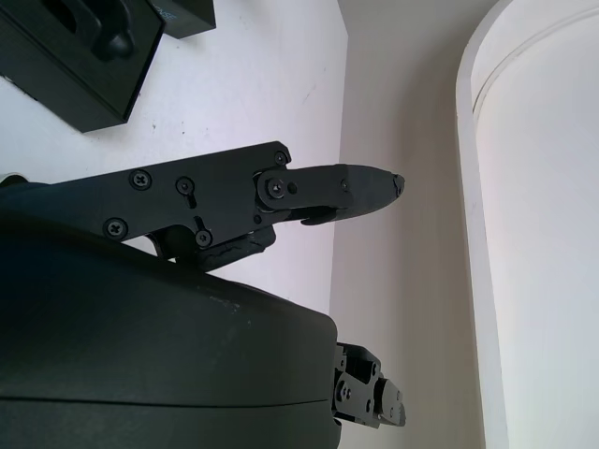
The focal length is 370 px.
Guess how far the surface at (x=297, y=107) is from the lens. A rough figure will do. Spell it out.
Fifty-nine centimetres.
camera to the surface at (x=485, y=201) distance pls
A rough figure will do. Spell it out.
Eighty-three centimetres.
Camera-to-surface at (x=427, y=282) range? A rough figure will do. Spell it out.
Seventy-six centimetres.
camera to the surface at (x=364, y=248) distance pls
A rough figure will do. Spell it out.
Eighty-two centimetres.
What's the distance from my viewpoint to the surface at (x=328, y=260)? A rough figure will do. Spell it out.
Seventy-nine centimetres.
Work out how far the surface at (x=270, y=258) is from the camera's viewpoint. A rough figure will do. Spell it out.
Fifty centimetres.
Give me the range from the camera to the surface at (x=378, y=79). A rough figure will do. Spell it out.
Ninety-five centimetres.
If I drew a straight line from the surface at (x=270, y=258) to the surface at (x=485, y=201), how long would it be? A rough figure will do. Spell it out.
Fifty-seven centimetres.
